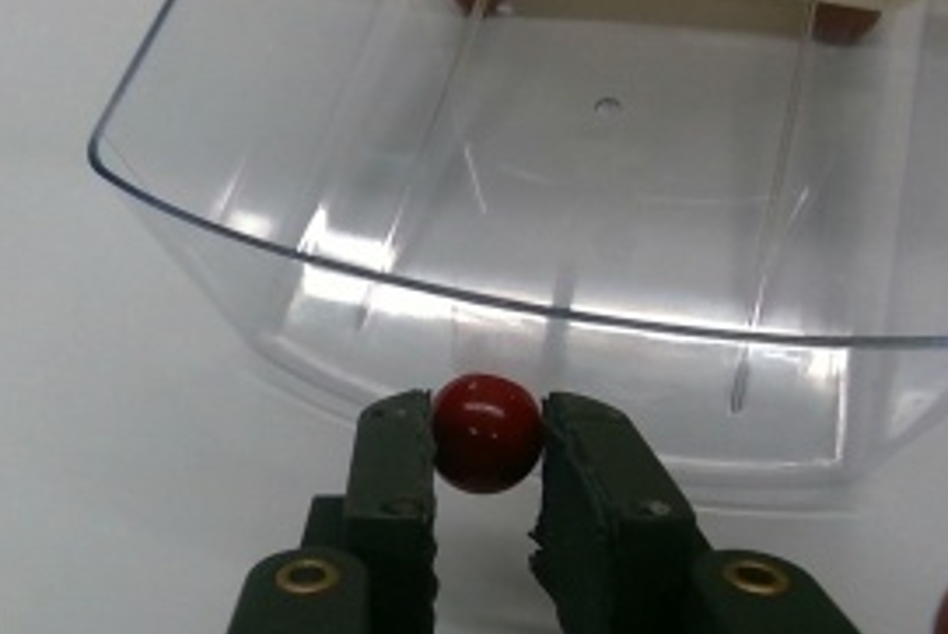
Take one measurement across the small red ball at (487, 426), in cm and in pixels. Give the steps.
True span ≈ 1.6 cm
Edges: (487, 376), (487, 492)
Apparent span = 492 − 376 = 116 px
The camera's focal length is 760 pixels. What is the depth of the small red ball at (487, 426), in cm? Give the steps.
Distance = focal length × true span ÷ apparent span = 760 × 1.6 ÷ 116 = 10.5 cm
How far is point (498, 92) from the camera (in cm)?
20.0
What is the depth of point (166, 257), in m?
0.18
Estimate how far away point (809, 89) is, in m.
0.19
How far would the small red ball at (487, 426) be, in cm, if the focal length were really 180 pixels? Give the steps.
Distance = focal length × true span ÷ apparent span = 180 × 1.6 ÷ 116 = 2.5 cm
